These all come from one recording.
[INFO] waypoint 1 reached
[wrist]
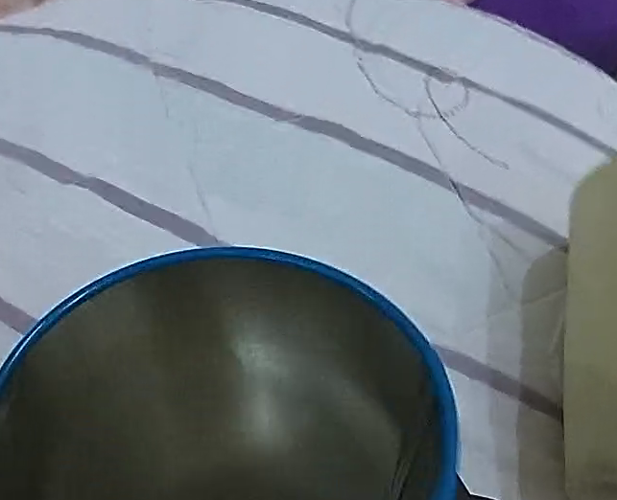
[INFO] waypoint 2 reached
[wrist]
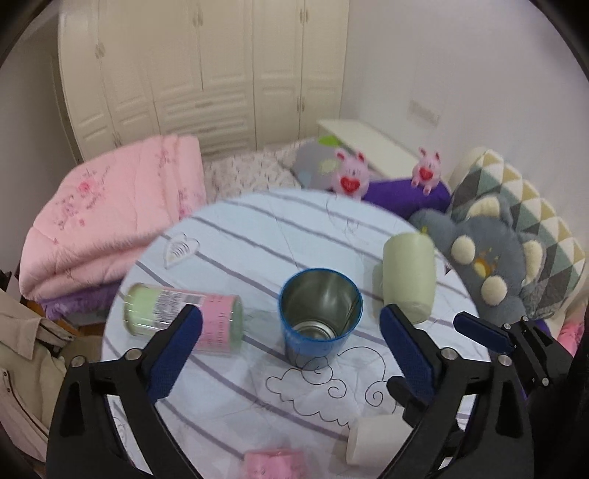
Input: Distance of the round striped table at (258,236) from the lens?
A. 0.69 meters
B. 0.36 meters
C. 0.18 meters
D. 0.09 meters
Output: B
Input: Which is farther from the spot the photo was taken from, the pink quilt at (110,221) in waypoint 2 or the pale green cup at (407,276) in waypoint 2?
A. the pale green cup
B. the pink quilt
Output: B
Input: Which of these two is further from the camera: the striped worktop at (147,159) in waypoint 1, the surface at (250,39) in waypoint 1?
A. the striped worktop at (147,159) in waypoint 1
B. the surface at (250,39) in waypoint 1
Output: B
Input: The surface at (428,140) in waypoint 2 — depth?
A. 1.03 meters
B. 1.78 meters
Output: A
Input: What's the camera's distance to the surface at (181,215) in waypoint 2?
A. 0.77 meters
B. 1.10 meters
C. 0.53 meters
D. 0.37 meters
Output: A
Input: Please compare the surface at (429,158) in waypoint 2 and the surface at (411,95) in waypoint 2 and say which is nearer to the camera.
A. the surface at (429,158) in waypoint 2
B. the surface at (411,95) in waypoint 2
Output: A
